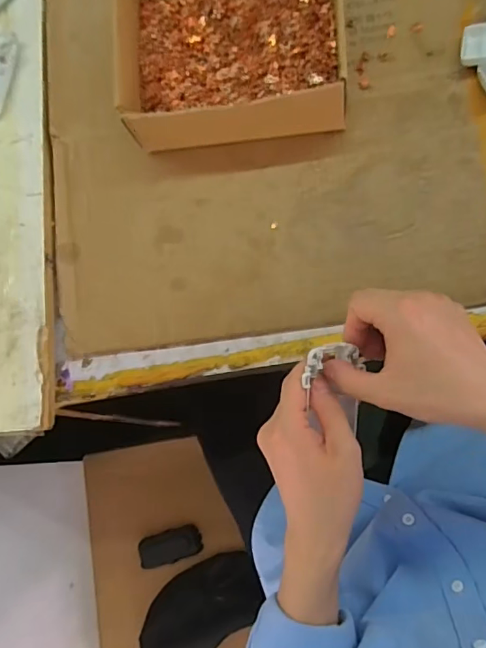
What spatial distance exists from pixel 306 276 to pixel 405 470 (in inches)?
9.60

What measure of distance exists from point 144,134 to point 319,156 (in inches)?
6.62

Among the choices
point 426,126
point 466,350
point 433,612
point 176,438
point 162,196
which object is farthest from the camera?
point 176,438

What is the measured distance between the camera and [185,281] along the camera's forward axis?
519 millimetres

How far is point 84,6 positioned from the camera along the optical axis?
601mm

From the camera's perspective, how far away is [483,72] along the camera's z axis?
1.578 ft

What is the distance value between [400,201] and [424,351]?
218 millimetres

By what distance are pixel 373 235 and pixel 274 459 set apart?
24.6 cm

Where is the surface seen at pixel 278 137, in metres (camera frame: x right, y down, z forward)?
(0.037, -0.177, 0.507)

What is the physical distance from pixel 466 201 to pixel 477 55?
0.144 m

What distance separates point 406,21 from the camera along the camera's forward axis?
52.3 cm

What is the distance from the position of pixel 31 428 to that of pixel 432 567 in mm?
405

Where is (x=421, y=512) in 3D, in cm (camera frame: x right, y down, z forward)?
(16.9, 17.8, 44.5)

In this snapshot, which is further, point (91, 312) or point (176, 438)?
point (176, 438)

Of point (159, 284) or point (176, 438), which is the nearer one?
point (159, 284)

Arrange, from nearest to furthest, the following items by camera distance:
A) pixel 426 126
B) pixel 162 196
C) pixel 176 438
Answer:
pixel 426 126 < pixel 162 196 < pixel 176 438

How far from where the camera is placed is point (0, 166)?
0.578 metres

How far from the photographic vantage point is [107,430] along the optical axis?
85.7 cm

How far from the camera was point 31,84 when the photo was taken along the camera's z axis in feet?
1.940

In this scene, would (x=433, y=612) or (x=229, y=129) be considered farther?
(x=229, y=129)

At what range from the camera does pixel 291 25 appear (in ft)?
1.710

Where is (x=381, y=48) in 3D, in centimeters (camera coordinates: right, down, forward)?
(14.0, -27.1, 52.3)

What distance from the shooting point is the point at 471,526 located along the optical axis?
1.418 feet
